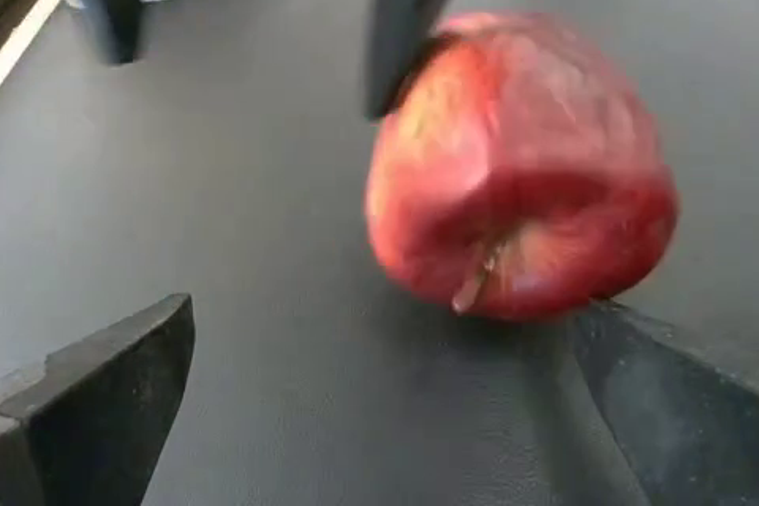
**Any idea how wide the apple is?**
5.8 cm

